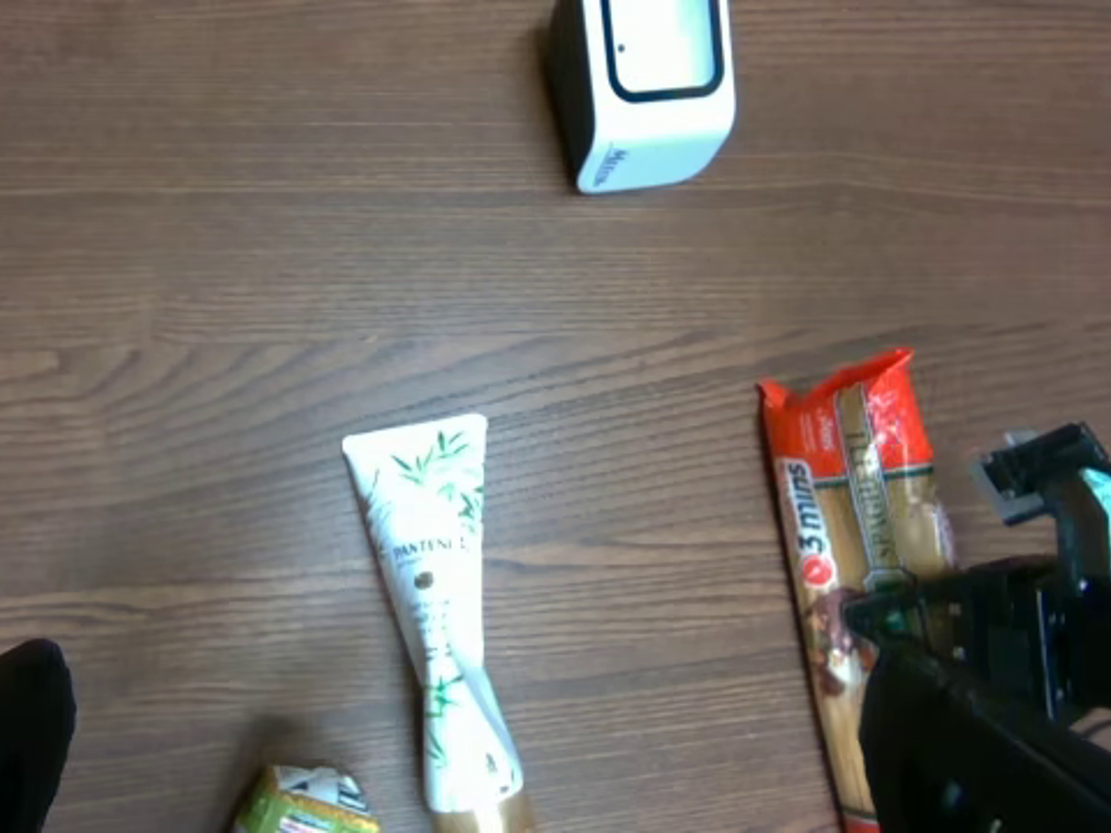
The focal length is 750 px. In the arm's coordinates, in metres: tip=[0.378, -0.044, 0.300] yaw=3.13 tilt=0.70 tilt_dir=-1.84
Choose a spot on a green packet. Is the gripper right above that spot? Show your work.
Green packet: pixel (304, 799)
Going straight down, the gripper lands at: (325, 610)
Error right in the image ≈ -0.008 m
Error up in the image ≈ -0.081 m
Image right, in the arm's axes = (cos(yaw), sin(yaw)) = (cos(3.13), sin(3.13)) = (-1.000, 0.012)
Image up, in the arm's axes = (-sin(yaw), cos(yaw)) = (-0.012, -1.000)
Move = error right × image right + error up × image up = -0.008 × (-1.000, 0.012) + (-0.081) × (-0.012, -1.000) = (0.009, 0.081) m
Goal = tip + move = (0.378, -0.044) + (0.009, 0.081) = (0.387, 0.037) m
Distance to move = √(0.009² + 0.081²) = 0.081 m
Lined up (within 0.02 m)? 0.081 ≥ 0.02, so no
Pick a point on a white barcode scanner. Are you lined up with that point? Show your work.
White barcode scanner: pixel (639, 59)
Going straight down, the gripper lands at: (325, 610)
Error right in the image ≈ 0.154 m
Error up in the image ≈ 0.297 m
Image right, in the arm's axes = (cos(yaw), sin(yaw)) = (cos(3.13), sin(3.13)) = (-1.000, 0.012)
Image up, in the arm's axes = (-sin(yaw), cos(yaw)) = (-0.012, -1.000)
Move = error right × image right + error up × image up = 0.154 × (-1.000, 0.012) + 0.297 × (-0.012, -1.000) = (-0.158, -0.295) m
Goal = tip + move = (0.378, -0.044) + (-0.158, -0.295) = (0.220, -0.339) m
Distance to move = √((-0.158)² + (-0.295)²) = 0.335 m
Lined up (within 0.02 m)? 0.335 ≥ 0.02, so no
